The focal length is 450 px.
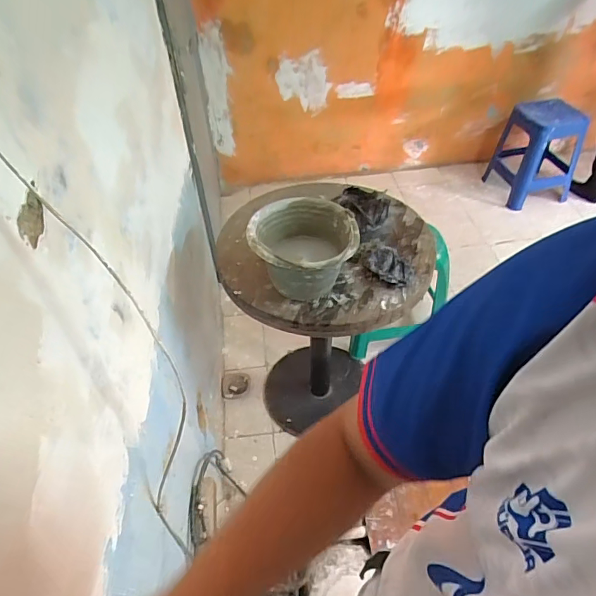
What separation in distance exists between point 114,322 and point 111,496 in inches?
9.99

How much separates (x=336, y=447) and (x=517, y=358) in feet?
0.676

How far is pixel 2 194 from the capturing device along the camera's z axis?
1.427ft

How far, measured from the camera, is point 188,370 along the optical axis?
1.264 m

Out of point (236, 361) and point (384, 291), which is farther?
point (236, 361)

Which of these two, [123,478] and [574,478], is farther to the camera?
[123,478]

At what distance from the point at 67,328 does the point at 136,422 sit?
273 mm

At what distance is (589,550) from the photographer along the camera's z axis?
0.594 ft

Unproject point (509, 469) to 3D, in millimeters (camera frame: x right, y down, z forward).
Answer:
(104, 84, 222)

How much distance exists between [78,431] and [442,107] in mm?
2336

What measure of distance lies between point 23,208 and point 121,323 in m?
0.299

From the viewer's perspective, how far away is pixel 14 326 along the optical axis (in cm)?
44.0

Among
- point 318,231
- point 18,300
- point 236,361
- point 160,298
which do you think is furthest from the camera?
point 236,361

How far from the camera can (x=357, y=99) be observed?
8.649ft

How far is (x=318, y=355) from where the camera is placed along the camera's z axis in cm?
183.7

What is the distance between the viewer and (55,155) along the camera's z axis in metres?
0.566

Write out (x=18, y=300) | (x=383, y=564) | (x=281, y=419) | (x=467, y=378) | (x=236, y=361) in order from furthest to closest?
(x=236, y=361), (x=281, y=419), (x=383, y=564), (x=18, y=300), (x=467, y=378)

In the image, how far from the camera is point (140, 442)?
76.9 cm

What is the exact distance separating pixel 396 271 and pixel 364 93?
6.044 feet

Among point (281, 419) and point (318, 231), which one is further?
point (281, 419)

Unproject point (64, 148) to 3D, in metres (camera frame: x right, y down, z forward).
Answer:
(-0.309, -0.198, 0.596)

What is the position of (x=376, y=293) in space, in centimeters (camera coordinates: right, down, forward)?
(19.3, -1.2, 110.3)

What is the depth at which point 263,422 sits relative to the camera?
171.9cm
